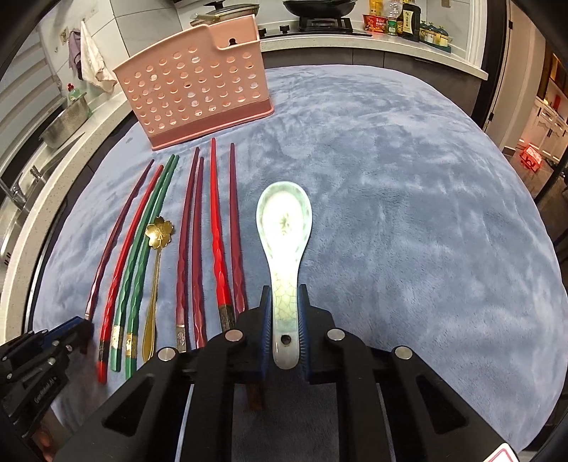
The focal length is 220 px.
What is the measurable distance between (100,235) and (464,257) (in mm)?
353

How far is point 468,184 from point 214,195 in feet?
0.789

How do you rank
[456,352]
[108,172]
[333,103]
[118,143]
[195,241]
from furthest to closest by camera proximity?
[118,143] → [108,172] → [333,103] → [195,241] → [456,352]

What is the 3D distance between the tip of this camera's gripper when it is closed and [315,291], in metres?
0.018

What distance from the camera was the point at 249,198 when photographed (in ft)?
0.586

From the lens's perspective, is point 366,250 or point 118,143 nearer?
point 366,250

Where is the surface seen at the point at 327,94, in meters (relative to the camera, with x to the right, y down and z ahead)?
(0.061, -0.208, 0.265)

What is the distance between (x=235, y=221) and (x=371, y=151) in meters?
0.141

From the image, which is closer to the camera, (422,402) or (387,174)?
(422,402)

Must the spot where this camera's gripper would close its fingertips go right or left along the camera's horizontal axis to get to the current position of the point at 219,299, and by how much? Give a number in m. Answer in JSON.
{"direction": "left", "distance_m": 0.044}

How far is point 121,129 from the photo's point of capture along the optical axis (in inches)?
16.34

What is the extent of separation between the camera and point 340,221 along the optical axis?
6.04 inches

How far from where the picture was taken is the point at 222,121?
9.88 inches

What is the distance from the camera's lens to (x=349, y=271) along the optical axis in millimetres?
134

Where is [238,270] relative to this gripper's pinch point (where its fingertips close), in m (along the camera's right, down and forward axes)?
(-0.032, -0.015, 0.014)

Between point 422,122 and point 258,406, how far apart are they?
0.323 metres

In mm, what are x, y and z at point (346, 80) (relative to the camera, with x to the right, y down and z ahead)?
(106, -273, 298)

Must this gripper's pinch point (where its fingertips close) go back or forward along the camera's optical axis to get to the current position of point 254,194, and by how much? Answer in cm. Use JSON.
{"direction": "forward", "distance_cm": 5.0}

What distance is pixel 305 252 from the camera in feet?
0.477

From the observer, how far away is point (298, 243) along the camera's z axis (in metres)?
0.144

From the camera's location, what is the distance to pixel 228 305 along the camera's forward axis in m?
0.131

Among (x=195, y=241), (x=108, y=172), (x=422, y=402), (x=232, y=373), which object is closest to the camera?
(x=422, y=402)

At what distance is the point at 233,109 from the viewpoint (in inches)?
9.54

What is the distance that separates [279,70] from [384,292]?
50.9cm

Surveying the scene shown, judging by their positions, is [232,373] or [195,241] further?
[195,241]

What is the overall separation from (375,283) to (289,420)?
97 mm

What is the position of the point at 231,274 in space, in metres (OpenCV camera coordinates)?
(-0.037, 0.025, 0.146)
